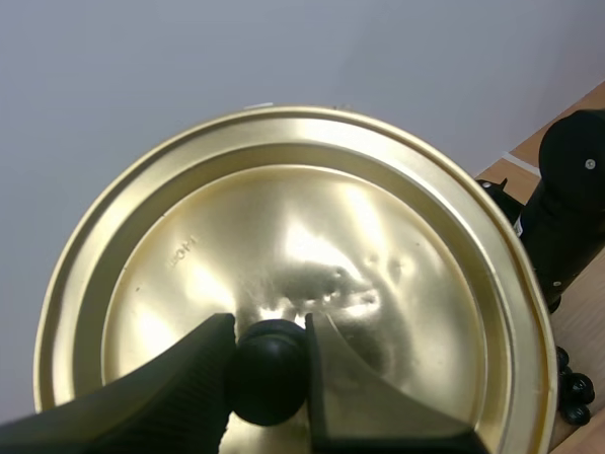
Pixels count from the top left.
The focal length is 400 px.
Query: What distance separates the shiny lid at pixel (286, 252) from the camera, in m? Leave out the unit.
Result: 0.145
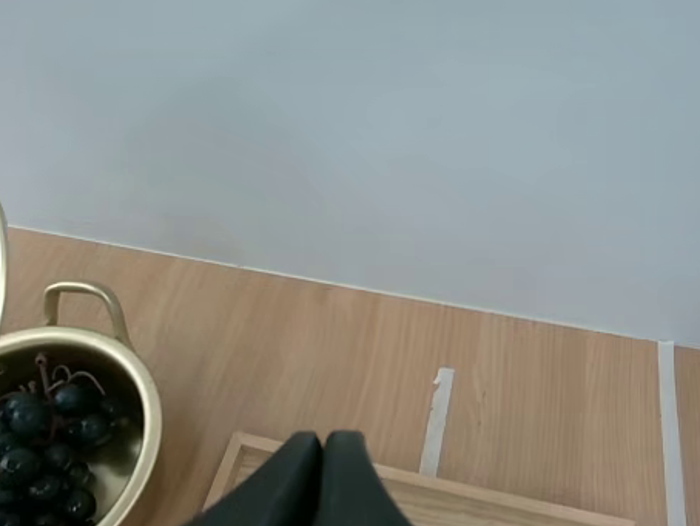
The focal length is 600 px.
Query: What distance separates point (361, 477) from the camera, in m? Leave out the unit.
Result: 0.095
